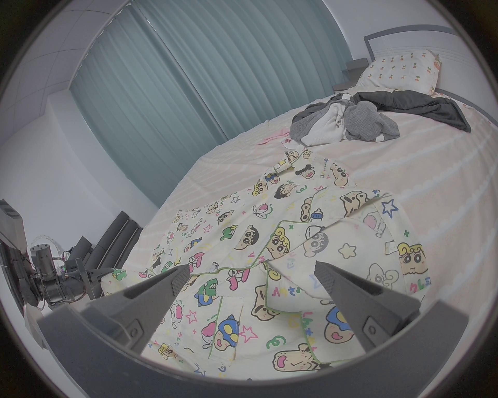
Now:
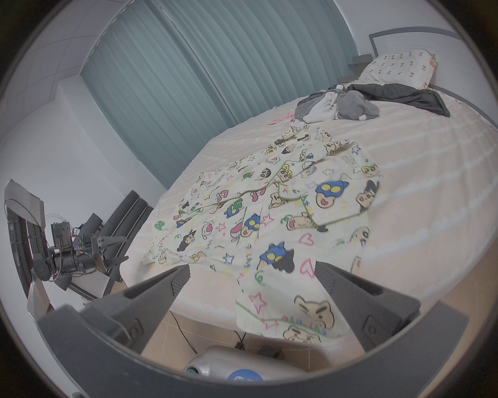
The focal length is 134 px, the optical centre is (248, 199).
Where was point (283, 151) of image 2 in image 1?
[277, 194]
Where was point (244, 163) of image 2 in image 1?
[226, 205]
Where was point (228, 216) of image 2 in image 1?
[199, 304]
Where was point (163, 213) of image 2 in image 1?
[140, 258]
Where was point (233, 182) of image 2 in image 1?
[210, 239]
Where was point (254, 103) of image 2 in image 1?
[244, 116]
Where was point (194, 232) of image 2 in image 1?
hidden
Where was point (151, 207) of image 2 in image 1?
[142, 229]
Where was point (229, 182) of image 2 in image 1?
[206, 238]
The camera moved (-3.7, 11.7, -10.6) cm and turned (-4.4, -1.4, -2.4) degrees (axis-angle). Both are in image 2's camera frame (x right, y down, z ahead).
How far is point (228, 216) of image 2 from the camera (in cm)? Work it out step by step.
In image 1: (199, 304)
Lens distortion: too large to triangulate
Depth by eye ≈ 30.1 cm
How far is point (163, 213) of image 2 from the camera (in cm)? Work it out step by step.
In image 1: (140, 258)
Lens distortion: too large to triangulate
Depth by eye ≈ 54.9 cm
